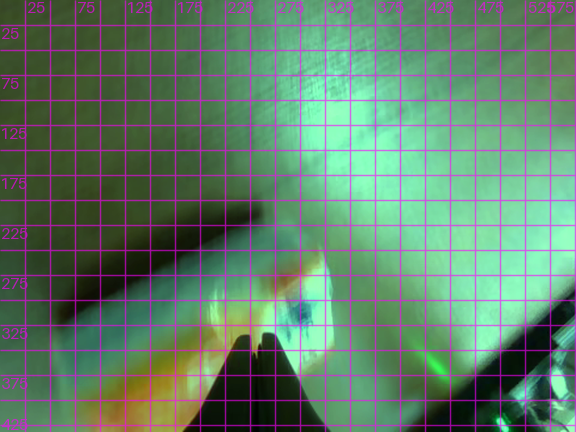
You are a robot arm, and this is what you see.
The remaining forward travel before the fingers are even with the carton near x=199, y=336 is 0.2 inches.
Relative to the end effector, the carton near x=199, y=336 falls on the left.
